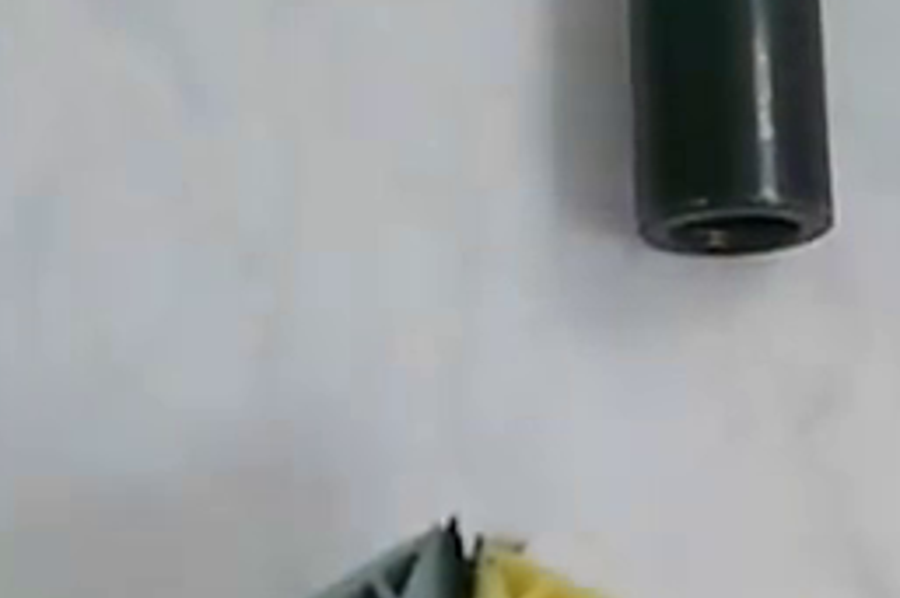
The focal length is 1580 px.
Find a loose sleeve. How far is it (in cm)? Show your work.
Pixel: (723, 50)
Opposite edges: (633, 54), (825, 47)
Size in the image = sqrt((825 - 633)^2 + (54 - 47)^2) = 192 px
True size: about 1.8 cm
Distance = focal length * true size / size in the image = 1580 * 1.8 / 192 = 14.8 cm
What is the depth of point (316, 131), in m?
0.161
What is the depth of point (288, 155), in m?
0.160
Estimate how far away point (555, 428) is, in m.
0.154
